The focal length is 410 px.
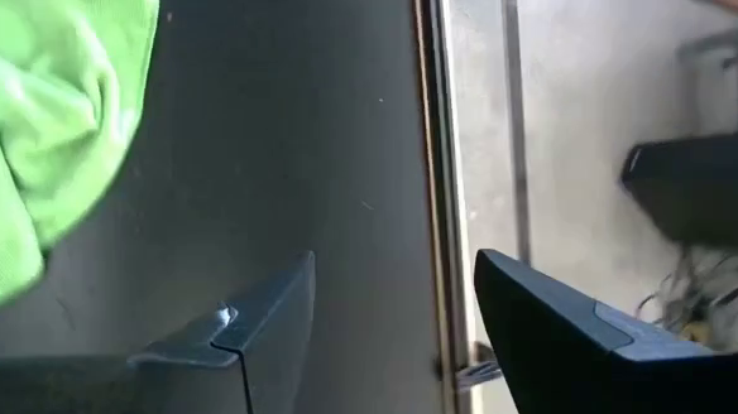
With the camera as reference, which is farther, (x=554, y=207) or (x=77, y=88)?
(x=554, y=207)

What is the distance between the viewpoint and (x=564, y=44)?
185.4 centimetres

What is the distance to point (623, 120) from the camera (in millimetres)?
2057

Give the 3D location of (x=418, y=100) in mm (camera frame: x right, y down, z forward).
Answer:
(57, -122, 470)

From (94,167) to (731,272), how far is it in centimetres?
319.9

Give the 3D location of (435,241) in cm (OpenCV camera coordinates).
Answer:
(7.7, 4.0, 47.9)

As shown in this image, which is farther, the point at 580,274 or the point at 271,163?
the point at 580,274

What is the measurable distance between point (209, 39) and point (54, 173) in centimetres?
16.5

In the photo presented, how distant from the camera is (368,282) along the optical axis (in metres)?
0.436

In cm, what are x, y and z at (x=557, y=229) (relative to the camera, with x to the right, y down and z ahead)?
(83.7, 9.8, 182.4)

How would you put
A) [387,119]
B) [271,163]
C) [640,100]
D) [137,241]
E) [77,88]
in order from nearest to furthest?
[77,88]
[137,241]
[271,163]
[387,119]
[640,100]

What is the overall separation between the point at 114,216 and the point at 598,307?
35.0 centimetres

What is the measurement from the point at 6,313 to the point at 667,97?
2808mm

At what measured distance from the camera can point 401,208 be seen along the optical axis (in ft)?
1.501

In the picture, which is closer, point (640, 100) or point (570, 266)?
point (570, 266)

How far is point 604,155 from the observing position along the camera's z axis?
1.981 meters

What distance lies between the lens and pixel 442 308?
18.99 inches

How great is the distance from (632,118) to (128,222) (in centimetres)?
238.6

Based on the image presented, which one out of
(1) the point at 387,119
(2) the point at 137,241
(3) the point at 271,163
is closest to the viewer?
(2) the point at 137,241

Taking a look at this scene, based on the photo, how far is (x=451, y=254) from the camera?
477 mm

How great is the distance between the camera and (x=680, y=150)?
1856mm

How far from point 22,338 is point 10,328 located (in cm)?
1.0

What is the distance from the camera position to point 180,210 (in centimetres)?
34.8
